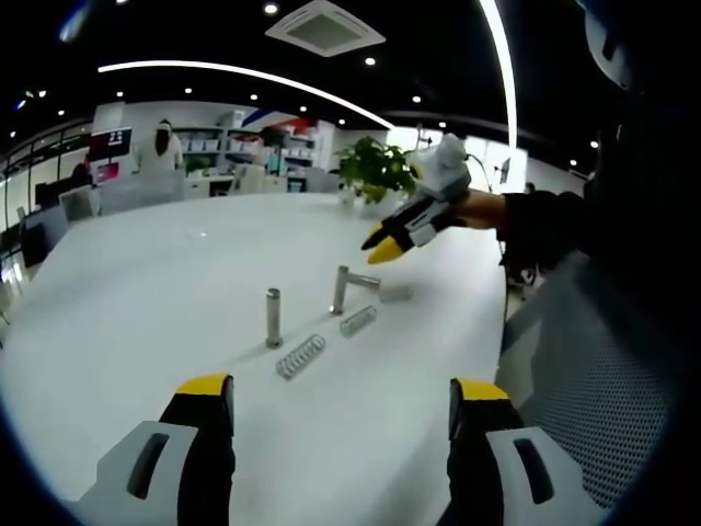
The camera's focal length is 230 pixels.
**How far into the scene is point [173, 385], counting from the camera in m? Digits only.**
0.130

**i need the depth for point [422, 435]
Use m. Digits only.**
0.135

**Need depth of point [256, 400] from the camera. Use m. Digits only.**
0.145

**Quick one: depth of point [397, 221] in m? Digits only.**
0.332

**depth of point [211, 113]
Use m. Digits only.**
3.259

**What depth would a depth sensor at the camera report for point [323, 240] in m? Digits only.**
0.529

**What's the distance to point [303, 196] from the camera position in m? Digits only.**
1.241

